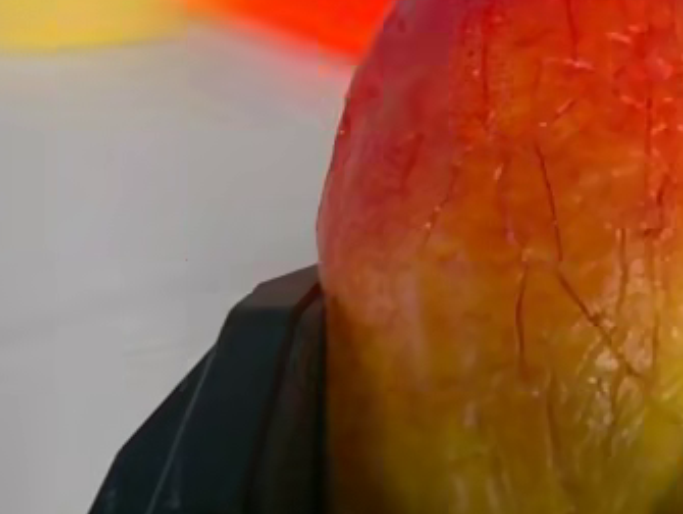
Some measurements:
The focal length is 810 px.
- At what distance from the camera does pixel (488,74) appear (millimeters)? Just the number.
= 72
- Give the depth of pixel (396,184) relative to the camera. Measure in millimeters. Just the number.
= 74
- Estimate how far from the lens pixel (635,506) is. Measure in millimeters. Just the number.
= 64
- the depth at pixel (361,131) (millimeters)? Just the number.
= 83
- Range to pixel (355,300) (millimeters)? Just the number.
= 75
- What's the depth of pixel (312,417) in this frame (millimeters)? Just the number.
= 76
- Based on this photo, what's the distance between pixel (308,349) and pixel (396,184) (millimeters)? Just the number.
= 17
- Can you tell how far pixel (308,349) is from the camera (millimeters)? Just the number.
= 76
